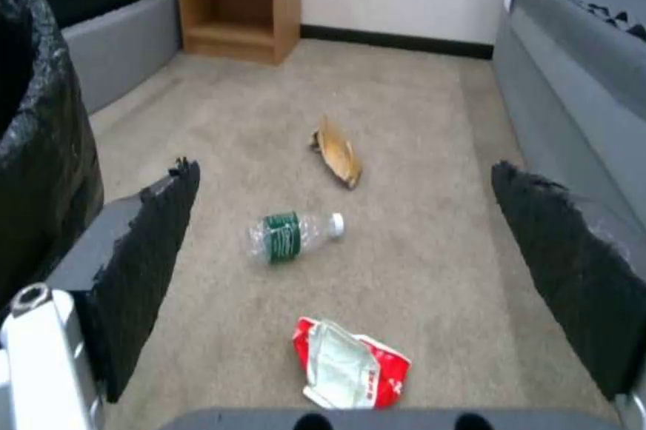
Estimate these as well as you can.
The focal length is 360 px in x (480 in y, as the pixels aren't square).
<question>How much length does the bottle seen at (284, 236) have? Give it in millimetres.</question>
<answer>180</answer>
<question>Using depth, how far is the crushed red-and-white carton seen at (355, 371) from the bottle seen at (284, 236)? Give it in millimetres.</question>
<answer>222</answer>
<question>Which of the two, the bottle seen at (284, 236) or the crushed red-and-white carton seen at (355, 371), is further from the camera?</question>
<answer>bottle</answer>
